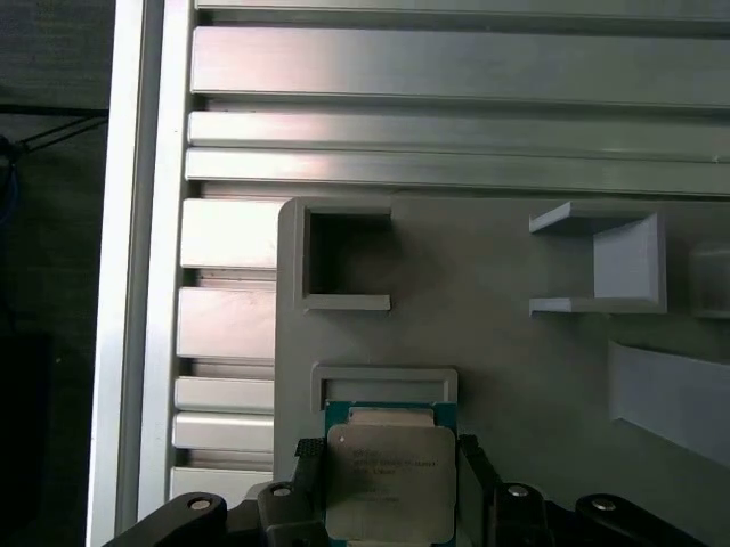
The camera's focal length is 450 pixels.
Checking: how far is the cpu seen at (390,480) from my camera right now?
14.5 cm
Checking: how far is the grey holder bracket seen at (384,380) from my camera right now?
18.0 cm
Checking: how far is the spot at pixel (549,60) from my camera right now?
20.2 cm
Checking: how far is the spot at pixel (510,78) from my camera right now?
20.2 cm
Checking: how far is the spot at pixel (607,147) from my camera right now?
20.1 cm
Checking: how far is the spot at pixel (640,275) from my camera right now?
15.9 cm
